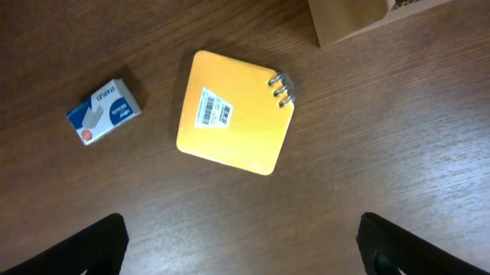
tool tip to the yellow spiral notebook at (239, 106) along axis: 4.1in
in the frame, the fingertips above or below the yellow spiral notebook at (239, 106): below
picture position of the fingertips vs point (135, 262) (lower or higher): higher
